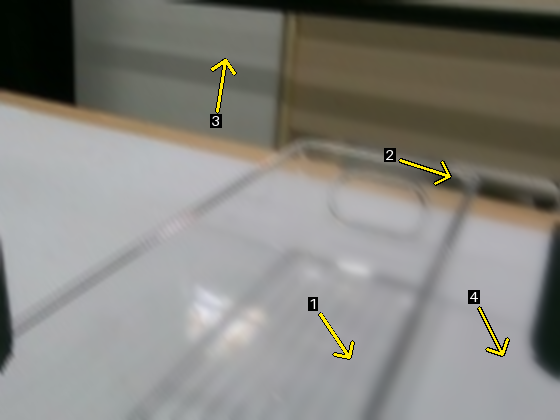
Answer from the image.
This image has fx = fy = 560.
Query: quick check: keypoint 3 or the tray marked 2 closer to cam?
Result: the tray marked 2
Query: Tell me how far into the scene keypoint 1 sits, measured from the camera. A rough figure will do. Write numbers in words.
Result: two hundred sixty-five millimetres
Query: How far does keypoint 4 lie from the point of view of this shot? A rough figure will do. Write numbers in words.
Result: two hundred eighty millimetres
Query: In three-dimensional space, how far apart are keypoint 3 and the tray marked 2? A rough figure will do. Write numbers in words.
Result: one thousand three hundred ninety-one millimetres
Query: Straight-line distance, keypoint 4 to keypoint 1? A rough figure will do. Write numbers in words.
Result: seventy-five millimetres
